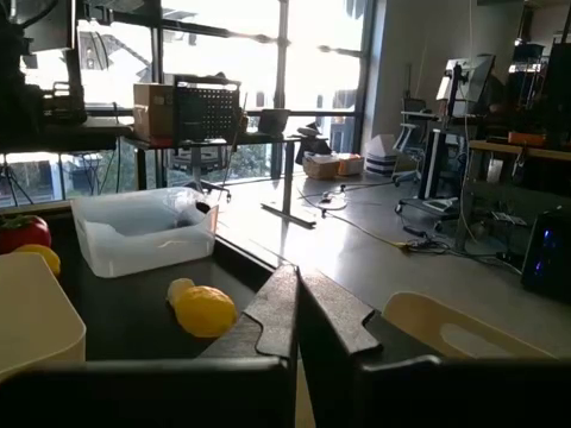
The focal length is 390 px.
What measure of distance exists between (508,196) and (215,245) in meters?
2.691

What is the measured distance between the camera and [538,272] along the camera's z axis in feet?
7.982

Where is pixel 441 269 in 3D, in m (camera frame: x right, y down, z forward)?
(1.057, 0.375, 2.687)

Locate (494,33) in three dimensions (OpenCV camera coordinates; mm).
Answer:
(2614, -2266, 4983)

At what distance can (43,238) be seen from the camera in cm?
52.1

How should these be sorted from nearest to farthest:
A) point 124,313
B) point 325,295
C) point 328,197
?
point 325,295, point 124,313, point 328,197

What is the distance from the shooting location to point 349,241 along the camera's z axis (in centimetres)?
310.5

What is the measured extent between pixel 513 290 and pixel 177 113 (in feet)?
7.618

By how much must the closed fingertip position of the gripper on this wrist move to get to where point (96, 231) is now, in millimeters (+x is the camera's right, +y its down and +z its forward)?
(-244, 3, 368)

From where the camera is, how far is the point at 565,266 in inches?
92.24

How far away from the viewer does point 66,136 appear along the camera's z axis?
3.154 ft

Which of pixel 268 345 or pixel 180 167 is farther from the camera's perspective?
pixel 180 167

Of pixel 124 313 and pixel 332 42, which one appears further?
pixel 332 42

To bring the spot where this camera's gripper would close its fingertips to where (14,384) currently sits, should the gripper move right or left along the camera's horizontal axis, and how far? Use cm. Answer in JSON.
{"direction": "left", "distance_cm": 2.9}

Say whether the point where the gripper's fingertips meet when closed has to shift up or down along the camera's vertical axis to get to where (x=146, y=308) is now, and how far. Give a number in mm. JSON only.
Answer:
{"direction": "down", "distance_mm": 90}

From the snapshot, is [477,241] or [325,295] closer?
[325,295]

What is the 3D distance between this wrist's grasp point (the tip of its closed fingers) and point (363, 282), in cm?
239.5

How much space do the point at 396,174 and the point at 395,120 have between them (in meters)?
0.873

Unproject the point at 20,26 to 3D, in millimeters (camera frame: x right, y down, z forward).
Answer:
(-311, -220, 435)

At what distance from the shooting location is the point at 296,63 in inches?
180.13

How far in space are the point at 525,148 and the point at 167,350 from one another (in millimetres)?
2797

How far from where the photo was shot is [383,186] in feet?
16.523

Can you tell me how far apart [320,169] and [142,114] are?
3049 millimetres

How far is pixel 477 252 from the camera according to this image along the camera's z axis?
295.2cm

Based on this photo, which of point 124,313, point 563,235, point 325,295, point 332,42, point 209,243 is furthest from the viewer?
point 332,42

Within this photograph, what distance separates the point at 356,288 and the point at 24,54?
7.042ft

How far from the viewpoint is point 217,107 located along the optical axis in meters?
2.493
